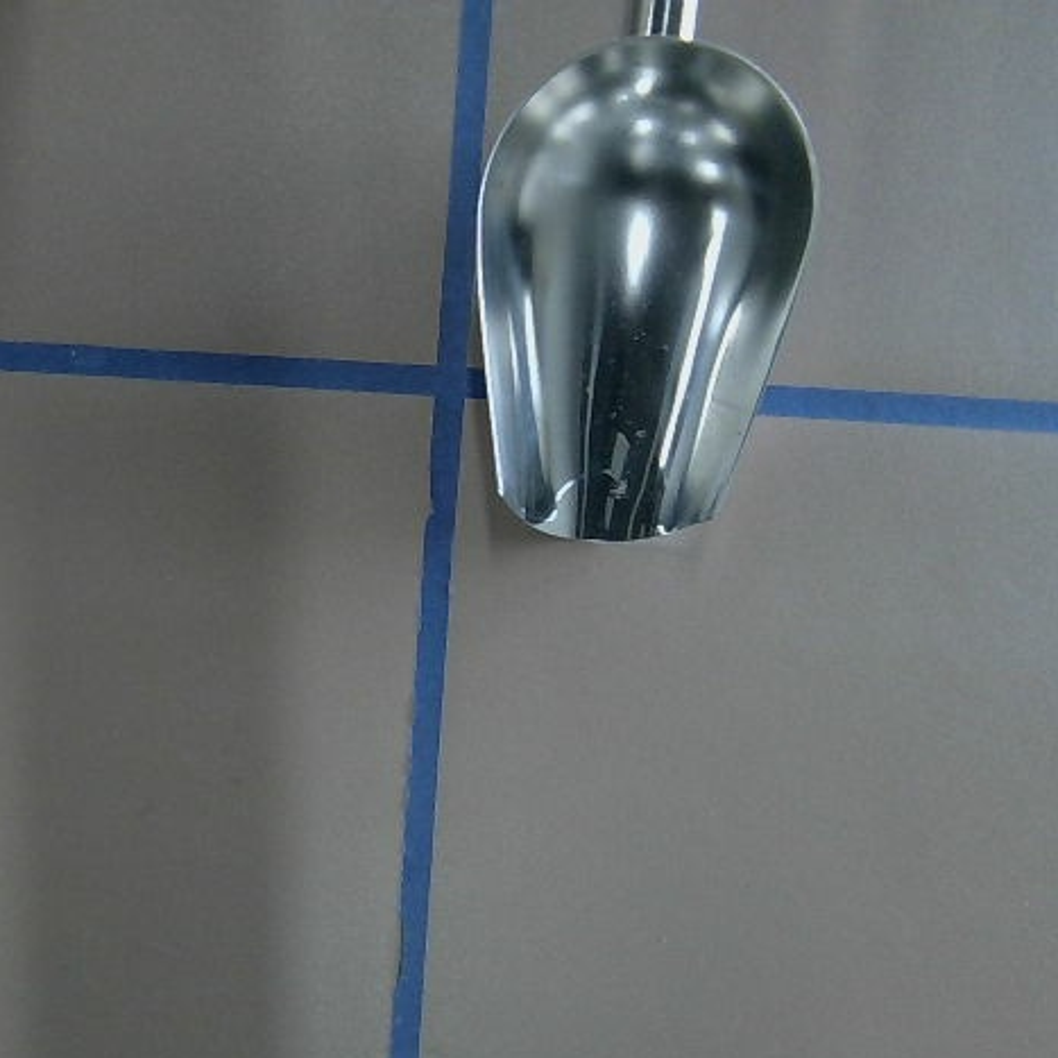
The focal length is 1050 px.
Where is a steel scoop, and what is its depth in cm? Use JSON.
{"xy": [644, 295], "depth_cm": 30.8}
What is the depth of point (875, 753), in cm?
34.6
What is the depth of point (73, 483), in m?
0.351
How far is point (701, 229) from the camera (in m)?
0.301
